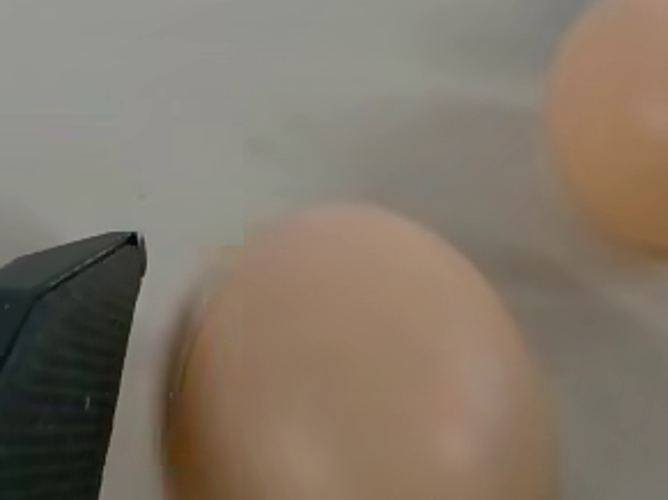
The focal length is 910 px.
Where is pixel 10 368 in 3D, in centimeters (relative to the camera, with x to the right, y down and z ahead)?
(-2.4, 0.9, 7.0)

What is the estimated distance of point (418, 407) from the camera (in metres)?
0.085

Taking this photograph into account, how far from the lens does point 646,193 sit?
0.141 m

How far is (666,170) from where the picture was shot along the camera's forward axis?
0.454ft

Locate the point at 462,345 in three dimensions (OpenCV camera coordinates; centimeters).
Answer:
(1.3, 1.0, 9.1)

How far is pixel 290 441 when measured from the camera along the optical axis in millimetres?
85

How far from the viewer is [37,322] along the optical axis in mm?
75

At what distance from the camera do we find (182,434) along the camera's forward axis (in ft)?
0.308

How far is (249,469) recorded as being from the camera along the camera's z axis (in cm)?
8.6

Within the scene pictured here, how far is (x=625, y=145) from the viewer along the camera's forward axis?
14.1cm

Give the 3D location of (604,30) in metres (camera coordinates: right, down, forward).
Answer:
(0.046, -0.037, 0.149)

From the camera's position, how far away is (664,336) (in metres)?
0.142
